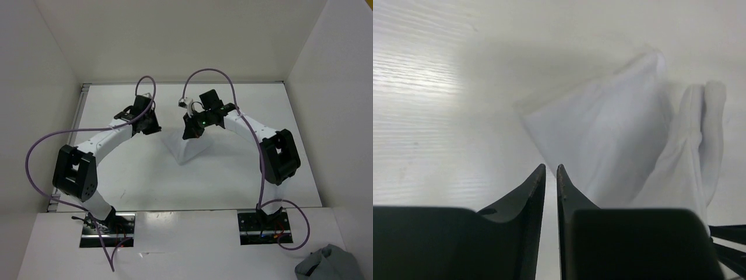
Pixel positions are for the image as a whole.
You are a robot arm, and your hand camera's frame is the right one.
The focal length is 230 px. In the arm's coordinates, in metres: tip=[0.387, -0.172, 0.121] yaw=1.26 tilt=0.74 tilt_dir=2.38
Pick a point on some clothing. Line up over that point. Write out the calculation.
Clothing: pixel (606, 140)
Going straight down, the gripper lands at: (517, 135)
Gap right in the image ≈ 0.109 m
Gap up in the image ≈ -0.012 m
Image right, in the arm's axes = (cos(yaw), sin(yaw)) = (cos(1.26), sin(1.26)) = (0.306, 0.952)
Image up, in the arm's axes = (-sin(yaw), cos(yaw)) = (-0.952, 0.306)
Move = gap right · image right + gap up · image up = 0.109 · (0.306, 0.952) + (-0.012) · (-0.952, 0.306) = (0.045, 0.100) m
Goal = tip + move = (0.387, -0.172) + (0.045, 0.100) = (0.432, -0.072) m
Length of the move = √(0.045² + 0.100²) = 0.110 m
Already lined up (within 0.02 m)? 0.110 ≥ 0.02, so no
